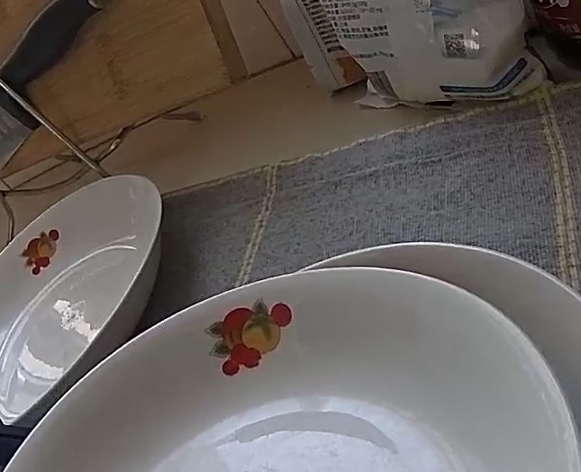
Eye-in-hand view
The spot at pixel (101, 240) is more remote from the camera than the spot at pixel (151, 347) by 18.5 cm.
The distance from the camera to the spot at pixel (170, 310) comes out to 31.9 cm.
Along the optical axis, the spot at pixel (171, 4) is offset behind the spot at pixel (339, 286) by 15.2 cm.
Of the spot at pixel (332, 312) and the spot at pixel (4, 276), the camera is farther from the spot at pixel (4, 276).
